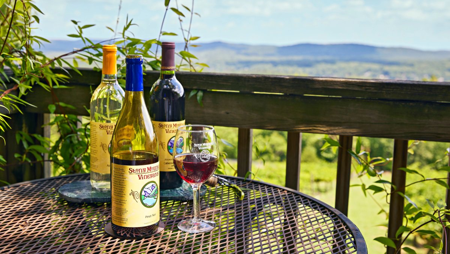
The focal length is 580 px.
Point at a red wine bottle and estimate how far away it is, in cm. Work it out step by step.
Pixel: (167, 115)
Endpoints: (166, 42), (168, 187)
Span in pixels = √((168 - 166)² + (187 - 42)²) = 145 px
Real span ≈ 28.9 cm
Distance from the camera = focal length · real span / span in pixels = 580 · 28.9 / 145 = 115.6 cm
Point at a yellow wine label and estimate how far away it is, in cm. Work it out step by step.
Pixel: (135, 195)
Endpoints: (134, 227), (135, 165)
Span in pixels = √((135 - 134)² + (227 - 165)²) = 62 px
Real span ≈ 10.3 cm
Distance from the camera = focal length · real span / span in pixels = 580 · 10.3 / 62 = 96.4 cm
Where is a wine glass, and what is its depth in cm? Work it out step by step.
Pixel: (195, 168)
Endpoints: (195, 125), (196, 232)
Span in pixels = √((196 - 195)² + (232 - 125)²) = 107 px
Real span ≈ 18.6 cm
Distance from the camera = focal length · real span / span in pixels = 580 · 18.6 / 107 = 100.8 cm
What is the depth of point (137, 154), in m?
1.034
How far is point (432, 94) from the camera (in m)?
1.414
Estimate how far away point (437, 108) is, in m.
1.423
